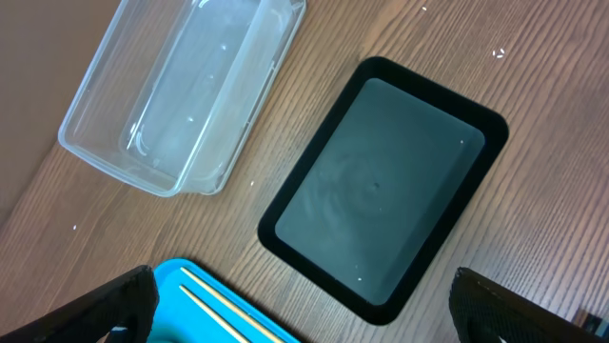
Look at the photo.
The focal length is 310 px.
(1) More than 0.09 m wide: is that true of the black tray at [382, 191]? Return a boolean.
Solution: true
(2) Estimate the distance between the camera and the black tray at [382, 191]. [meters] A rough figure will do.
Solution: ~0.39 m
